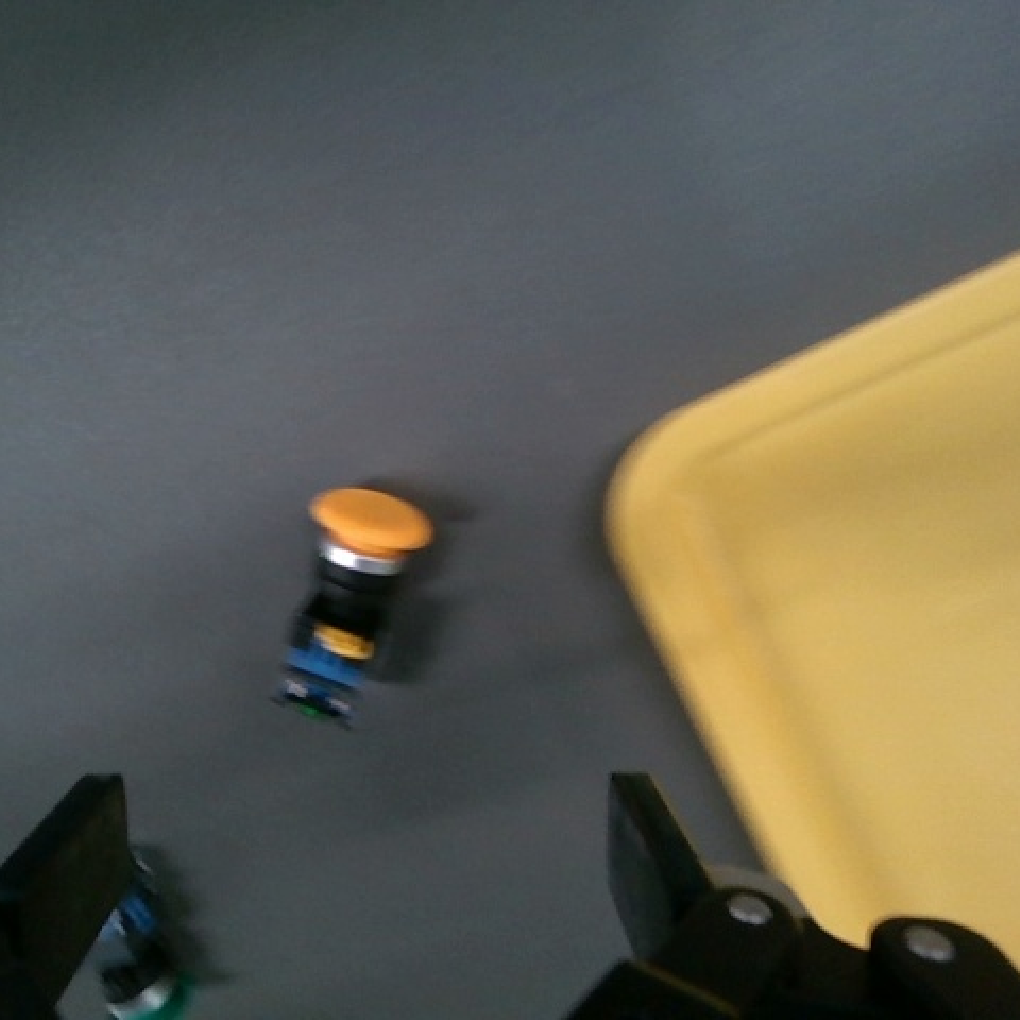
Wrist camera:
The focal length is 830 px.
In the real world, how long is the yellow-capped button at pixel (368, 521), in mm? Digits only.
38

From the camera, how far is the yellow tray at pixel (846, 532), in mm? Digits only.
270

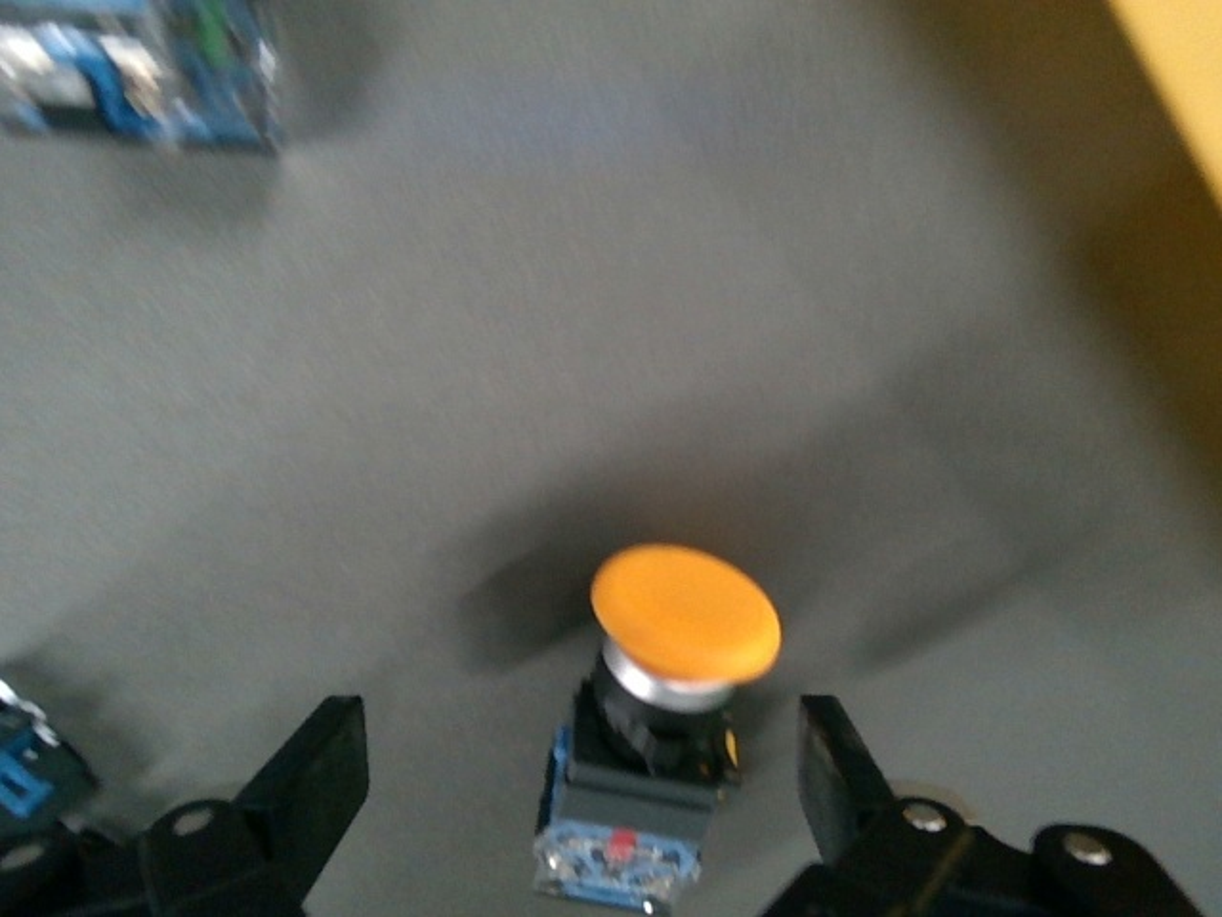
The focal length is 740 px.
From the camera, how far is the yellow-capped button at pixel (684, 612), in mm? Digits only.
147

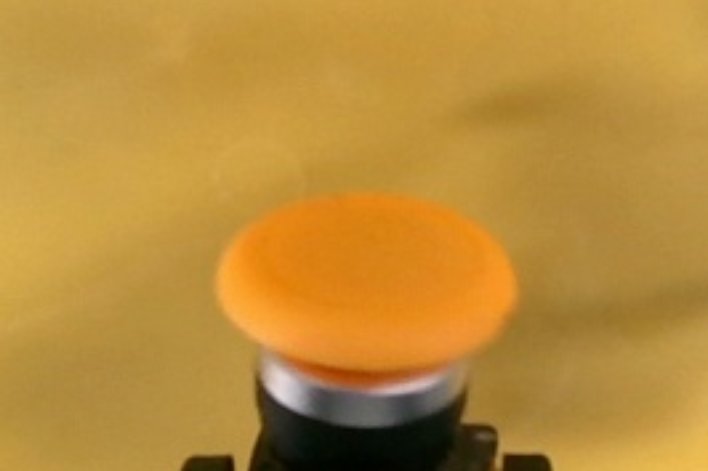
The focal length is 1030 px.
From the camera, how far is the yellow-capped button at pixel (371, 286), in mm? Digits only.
133

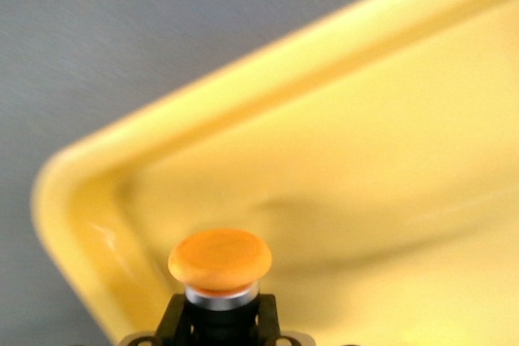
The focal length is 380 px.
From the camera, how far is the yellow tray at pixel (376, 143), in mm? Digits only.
171

